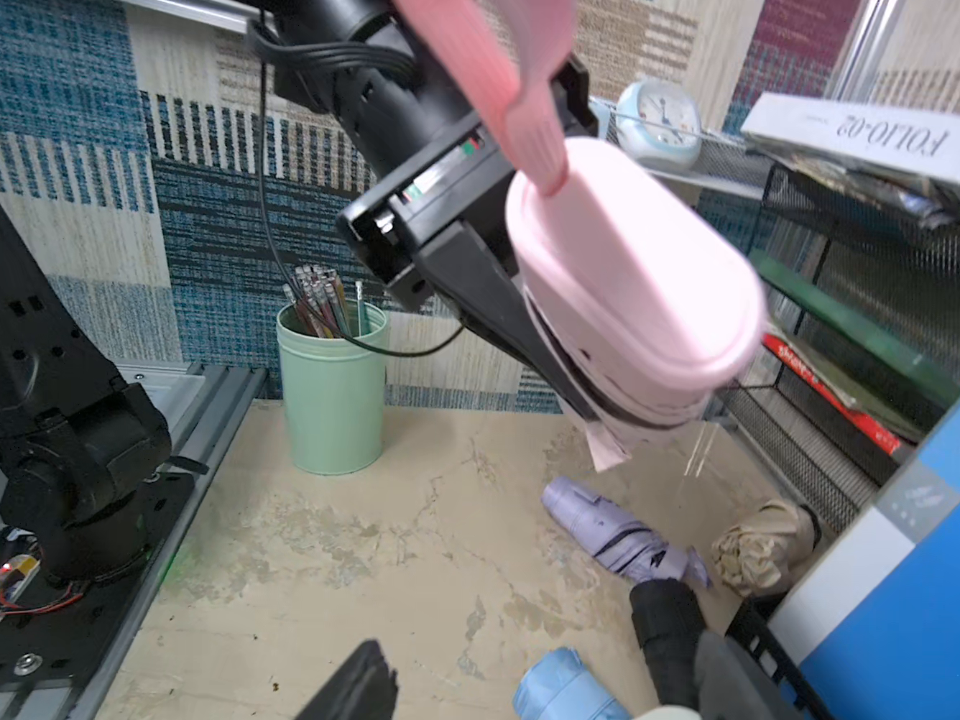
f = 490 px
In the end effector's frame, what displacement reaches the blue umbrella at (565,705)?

right: 1.2 centimetres, down: 26.0 centimetres, forward: 15.9 centimetres

